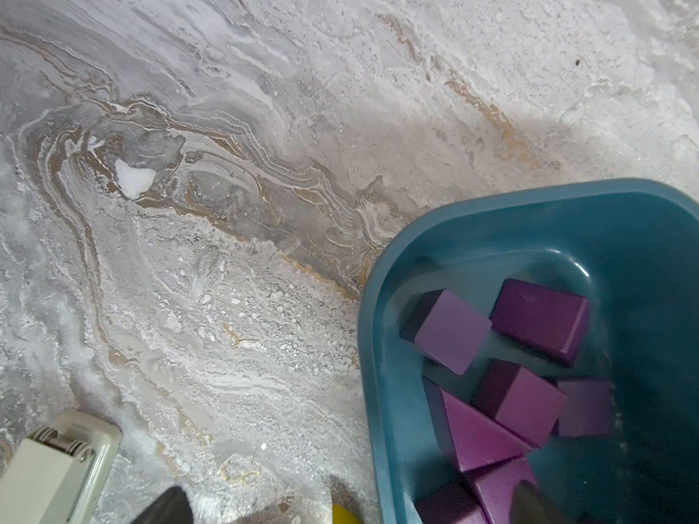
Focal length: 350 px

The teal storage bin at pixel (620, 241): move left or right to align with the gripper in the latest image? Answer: Left.
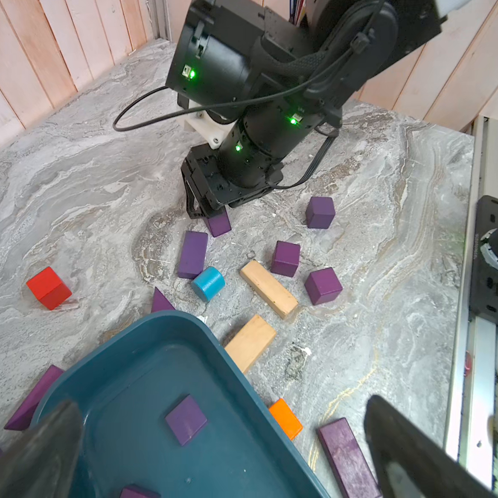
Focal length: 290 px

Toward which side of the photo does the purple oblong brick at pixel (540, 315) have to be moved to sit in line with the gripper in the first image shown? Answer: Left.
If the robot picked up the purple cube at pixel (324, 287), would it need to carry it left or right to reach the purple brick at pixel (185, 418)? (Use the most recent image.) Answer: Left.
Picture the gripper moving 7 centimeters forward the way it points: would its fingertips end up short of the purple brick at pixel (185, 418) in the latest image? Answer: Yes.
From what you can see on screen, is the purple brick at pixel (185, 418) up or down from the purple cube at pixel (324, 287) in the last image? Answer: Down.
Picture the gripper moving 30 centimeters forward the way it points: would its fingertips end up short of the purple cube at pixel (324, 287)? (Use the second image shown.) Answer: No.
